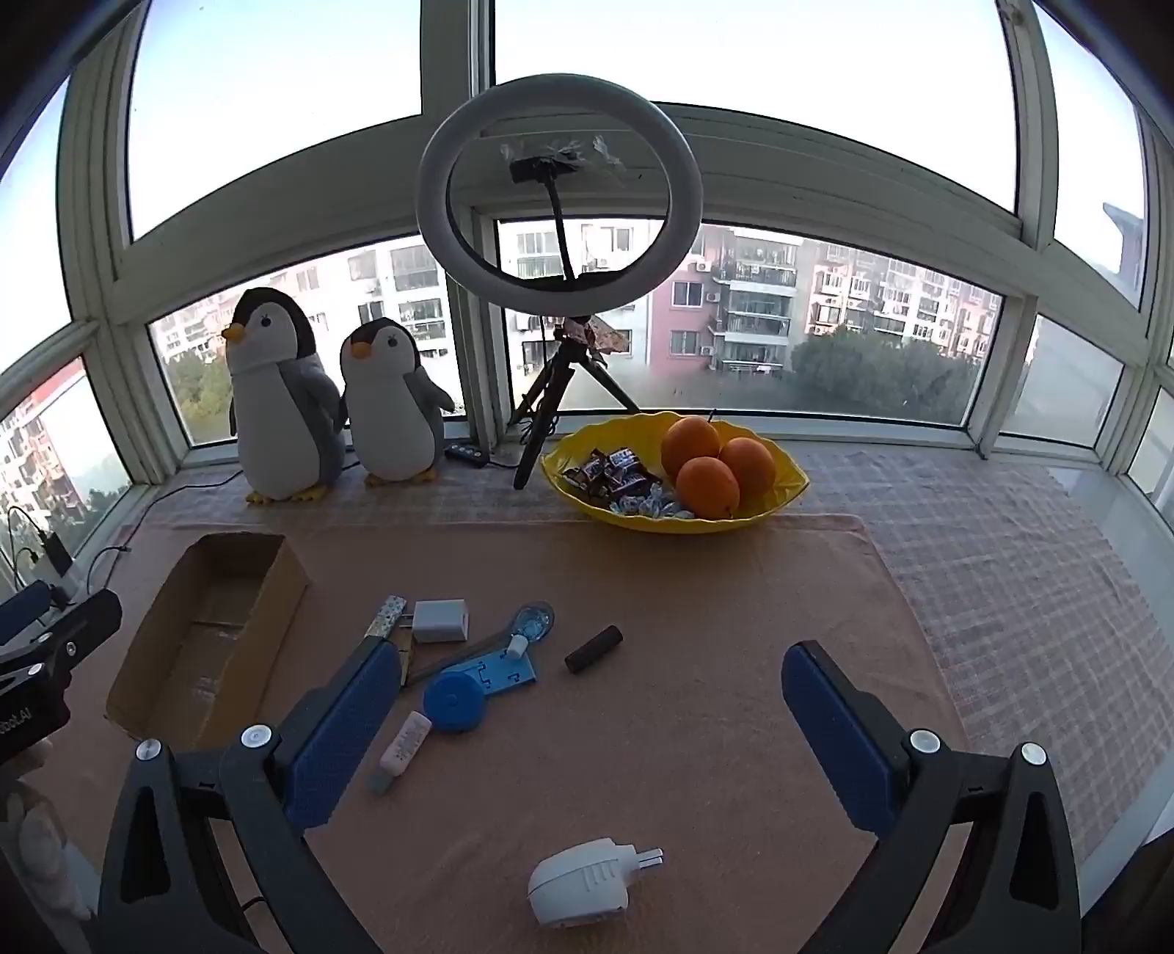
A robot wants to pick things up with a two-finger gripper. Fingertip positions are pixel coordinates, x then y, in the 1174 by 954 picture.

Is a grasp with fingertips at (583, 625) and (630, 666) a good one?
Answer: Yes

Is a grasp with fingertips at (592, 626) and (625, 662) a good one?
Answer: Yes

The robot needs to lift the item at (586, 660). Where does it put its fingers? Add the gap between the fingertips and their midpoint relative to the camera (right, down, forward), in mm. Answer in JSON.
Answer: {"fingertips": [[580, 639], [608, 667]], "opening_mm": 37, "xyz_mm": [4, 121, 371]}

